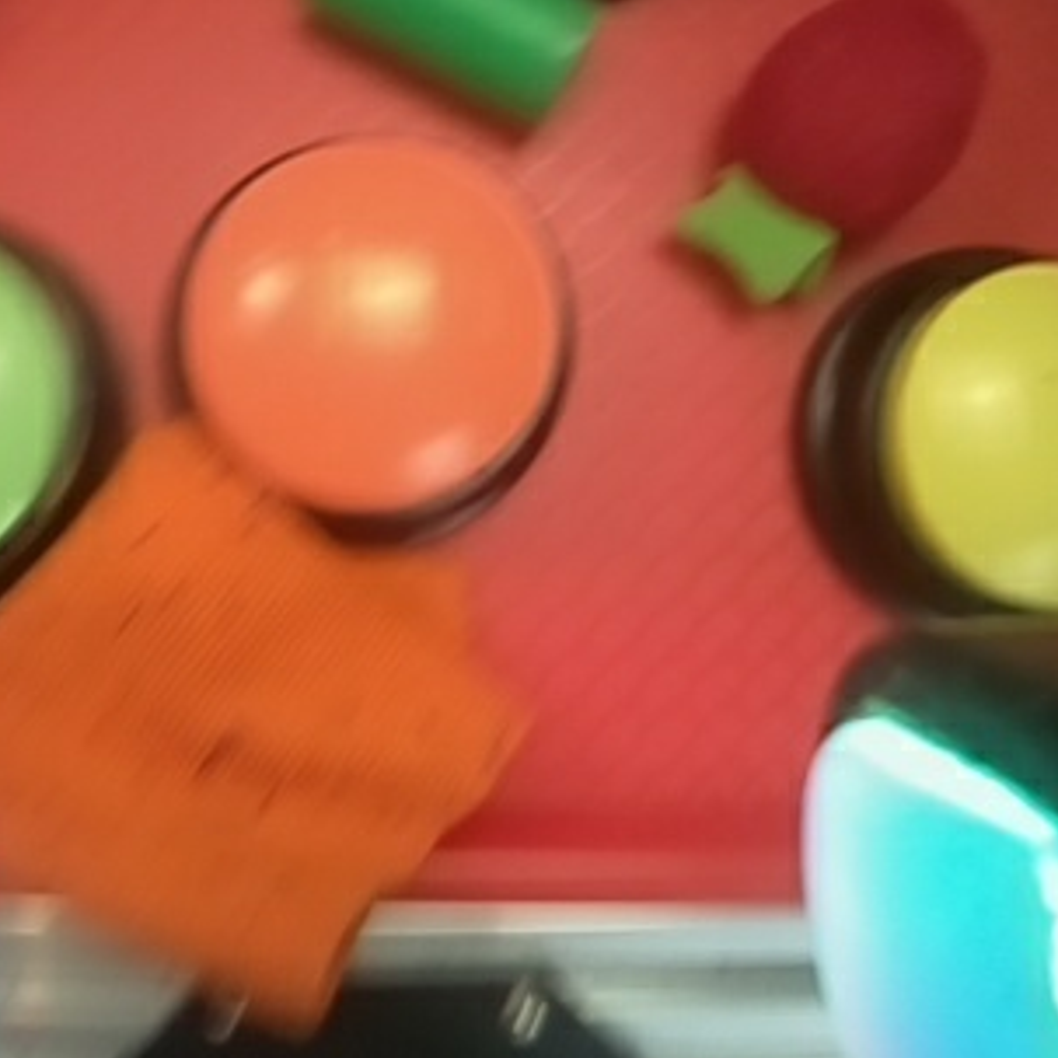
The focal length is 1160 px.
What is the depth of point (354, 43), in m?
0.27
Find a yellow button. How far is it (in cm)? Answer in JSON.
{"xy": [1049, 448], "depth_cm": 23.1}
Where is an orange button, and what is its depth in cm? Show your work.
Location: (371, 291)
Endpoints: (183, 328), (563, 328)
Apparent size = 563 - 183 = 380 px
True size ≈ 7.7 cm
Distance = focal length · true size / apparent size = 1160 · 7.7 / 380 = 23.5 cm
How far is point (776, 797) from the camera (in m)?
0.25
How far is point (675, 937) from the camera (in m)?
0.24
